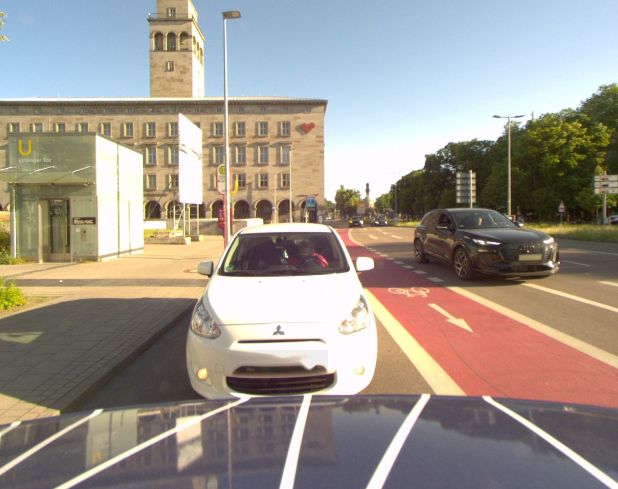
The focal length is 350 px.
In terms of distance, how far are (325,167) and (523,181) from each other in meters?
29.8

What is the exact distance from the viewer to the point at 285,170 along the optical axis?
55.3 metres

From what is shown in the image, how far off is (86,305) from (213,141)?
5240cm

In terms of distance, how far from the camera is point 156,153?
179ft

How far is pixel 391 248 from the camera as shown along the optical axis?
16.8m

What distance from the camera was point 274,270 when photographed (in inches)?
182

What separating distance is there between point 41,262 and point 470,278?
12.9m

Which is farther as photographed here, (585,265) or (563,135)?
(563,135)

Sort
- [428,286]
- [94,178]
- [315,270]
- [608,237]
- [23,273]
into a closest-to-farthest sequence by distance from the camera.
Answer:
1. [315,270]
2. [428,286]
3. [23,273]
4. [94,178]
5. [608,237]

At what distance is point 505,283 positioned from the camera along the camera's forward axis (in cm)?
809

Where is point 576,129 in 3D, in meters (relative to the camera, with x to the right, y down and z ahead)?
(39.45, -17.03, 50.45)

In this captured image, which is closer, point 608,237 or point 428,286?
point 428,286

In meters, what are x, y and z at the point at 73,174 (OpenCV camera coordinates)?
(-7.60, -2.27, 11.08)

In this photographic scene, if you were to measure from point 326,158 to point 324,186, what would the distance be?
4583 millimetres

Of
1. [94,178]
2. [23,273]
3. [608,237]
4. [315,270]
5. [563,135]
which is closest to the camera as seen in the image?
[315,270]

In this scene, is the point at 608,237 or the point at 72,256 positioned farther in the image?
the point at 608,237

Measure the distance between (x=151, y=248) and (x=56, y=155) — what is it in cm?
679

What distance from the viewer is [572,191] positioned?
5815 cm

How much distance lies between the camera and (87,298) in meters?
7.02

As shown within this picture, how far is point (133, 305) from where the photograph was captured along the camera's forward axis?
655cm

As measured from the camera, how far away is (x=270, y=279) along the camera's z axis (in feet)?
15.3

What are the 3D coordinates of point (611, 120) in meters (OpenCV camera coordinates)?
(46.21, -19.02, 52.20)

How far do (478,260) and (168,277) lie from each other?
24.9 feet
